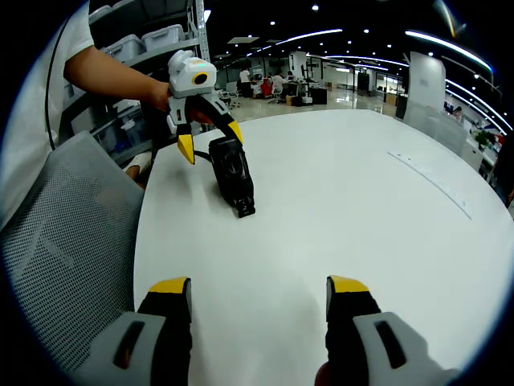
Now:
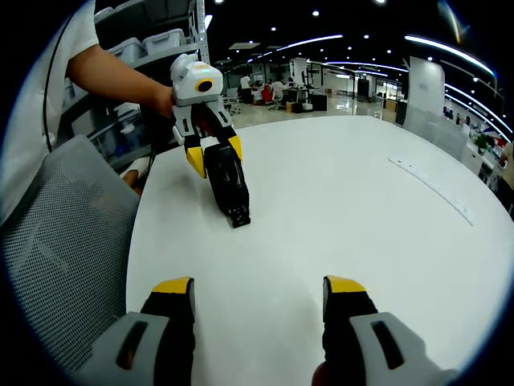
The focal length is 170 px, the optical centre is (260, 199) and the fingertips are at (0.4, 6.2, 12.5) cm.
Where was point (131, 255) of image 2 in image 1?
[137, 249]
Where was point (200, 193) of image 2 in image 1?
[205, 186]
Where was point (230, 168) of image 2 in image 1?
[236, 160]
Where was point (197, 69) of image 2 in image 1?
[194, 64]
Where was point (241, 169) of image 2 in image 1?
[245, 161]
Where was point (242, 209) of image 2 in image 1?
[247, 200]
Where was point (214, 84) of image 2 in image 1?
[209, 77]
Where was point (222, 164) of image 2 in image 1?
[227, 156]
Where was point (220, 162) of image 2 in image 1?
[225, 154]
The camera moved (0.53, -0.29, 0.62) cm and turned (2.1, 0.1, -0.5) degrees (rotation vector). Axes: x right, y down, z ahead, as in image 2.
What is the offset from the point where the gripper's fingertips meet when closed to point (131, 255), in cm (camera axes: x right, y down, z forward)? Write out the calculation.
Same point in image 1: (137, 249)
Lens distortion: too large to triangulate
Estimated depth ~ 18.2 cm
Right of the camera ~ -18.5 cm
Down from the camera ~ 8.0 cm
Offset = (right, down, depth) - fingertips = (-18.5, 8.0, 18.2) - (0.4, 6.2, 12.5) = (-18.9, 1.8, 5.7) cm
Between the fingers? no
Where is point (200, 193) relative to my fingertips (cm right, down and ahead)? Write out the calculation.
Same point in image 1: (205, 186)
Lens distortion: small
With the camera's turn undone = (205, 186) rotated by (-2.1, -0.1, 0.5) degrees = (205, 192)
Disparity in x = 205 - 200 = 5 px, too small to triangulate
Estimated depth ~ 28.5 cm
Right of the camera ~ -10.6 cm
Down from the camera ~ -1.0 cm
Offset = (right, down, depth) - fingertips = (-10.6, -1.0, 28.5) - (0.4, 6.2, 12.5) = (-11.0, -7.2, 16.0) cm
Between the fingers? no
